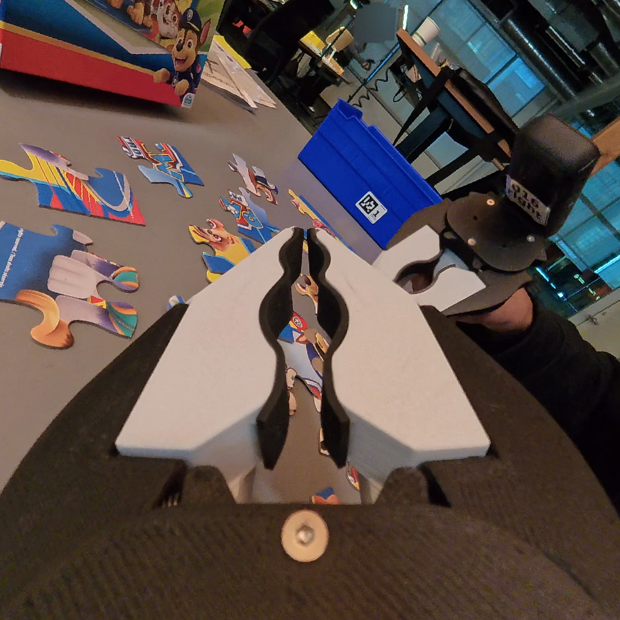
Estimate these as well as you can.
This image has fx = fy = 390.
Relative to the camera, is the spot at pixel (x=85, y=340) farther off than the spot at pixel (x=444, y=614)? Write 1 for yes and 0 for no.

1

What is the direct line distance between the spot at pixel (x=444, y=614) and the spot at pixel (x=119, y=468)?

It's about 49 mm.

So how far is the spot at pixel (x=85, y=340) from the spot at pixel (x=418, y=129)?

Roughly 1852 mm.

